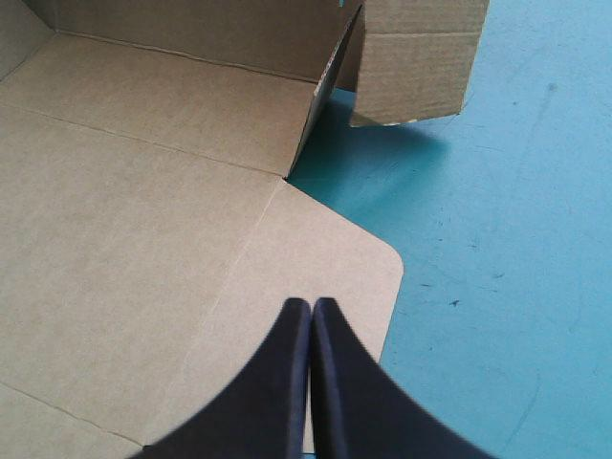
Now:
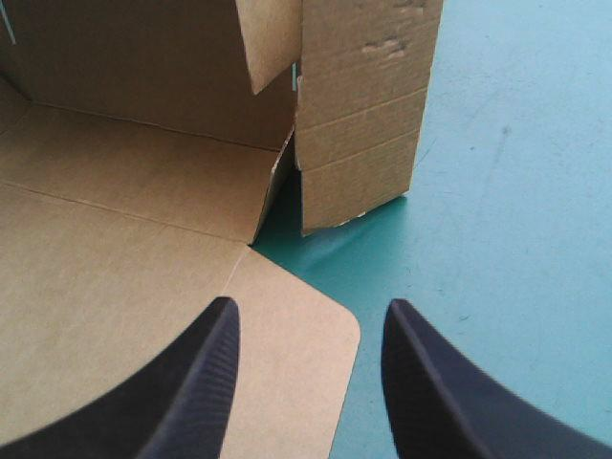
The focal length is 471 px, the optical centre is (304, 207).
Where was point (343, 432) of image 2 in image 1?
hidden
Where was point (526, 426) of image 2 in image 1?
on the gripper
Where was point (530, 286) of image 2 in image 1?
[572, 247]
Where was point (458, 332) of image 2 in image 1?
[491, 289]
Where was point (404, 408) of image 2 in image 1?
on the gripper
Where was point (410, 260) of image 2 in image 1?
[443, 213]
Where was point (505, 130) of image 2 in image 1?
[551, 87]
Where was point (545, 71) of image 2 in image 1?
[596, 29]
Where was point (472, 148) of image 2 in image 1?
[515, 103]
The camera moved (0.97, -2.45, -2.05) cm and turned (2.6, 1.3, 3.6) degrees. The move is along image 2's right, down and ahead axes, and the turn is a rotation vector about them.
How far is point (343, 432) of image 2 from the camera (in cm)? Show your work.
Match in image 1: hidden, so can't triangulate
Estimated depth ≈ 26.4 cm
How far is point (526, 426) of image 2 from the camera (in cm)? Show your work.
Match in image 1: it moves with the camera, so can't triangulate
Estimated depth ≈ 6.9 cm
